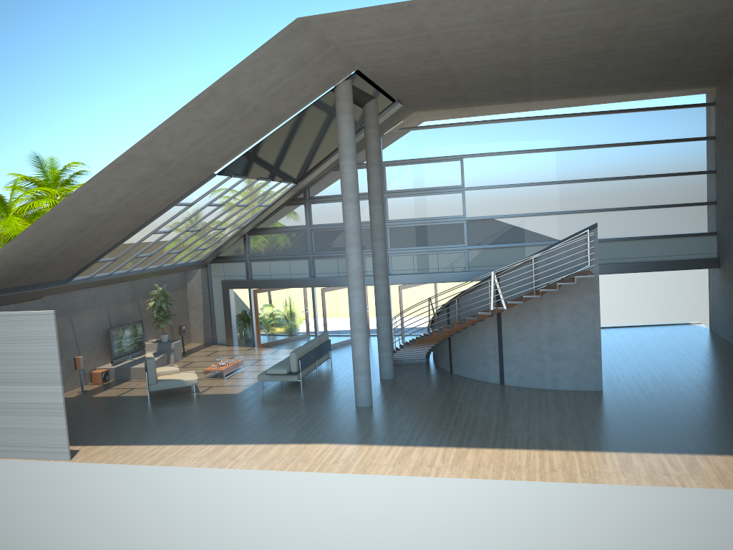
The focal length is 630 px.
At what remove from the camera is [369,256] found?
65.3ft

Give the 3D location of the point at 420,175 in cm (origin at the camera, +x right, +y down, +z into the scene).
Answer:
(164, -301, 1929)

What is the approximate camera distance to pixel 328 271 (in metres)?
20.4

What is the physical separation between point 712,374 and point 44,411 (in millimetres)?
14049

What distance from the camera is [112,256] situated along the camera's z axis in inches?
606

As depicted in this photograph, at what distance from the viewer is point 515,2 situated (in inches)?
376

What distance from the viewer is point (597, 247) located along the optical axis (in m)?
13.5

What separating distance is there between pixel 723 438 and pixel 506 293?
527cm

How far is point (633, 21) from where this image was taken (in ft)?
36.0

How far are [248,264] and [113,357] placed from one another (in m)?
5.39

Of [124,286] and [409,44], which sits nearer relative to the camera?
[409,44]

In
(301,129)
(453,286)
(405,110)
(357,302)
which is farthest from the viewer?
(453,286)

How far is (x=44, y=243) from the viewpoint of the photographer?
40.4 feet

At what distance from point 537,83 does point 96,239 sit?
11.1 m

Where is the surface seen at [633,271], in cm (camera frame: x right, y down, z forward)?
(780, -11, 1852)

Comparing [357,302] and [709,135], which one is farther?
[709,135]

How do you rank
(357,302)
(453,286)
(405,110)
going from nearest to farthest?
(357,302) → (405,110) → (453,286)

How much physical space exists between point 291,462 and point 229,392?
532 centimetres

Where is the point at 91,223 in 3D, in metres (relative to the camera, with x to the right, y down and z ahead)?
(-5.53, -1.03, 12.75)

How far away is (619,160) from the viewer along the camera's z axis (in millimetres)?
18565

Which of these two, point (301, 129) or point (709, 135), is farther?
point (709, 135)

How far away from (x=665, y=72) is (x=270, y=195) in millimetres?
10829

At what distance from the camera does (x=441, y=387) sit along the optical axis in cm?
1491
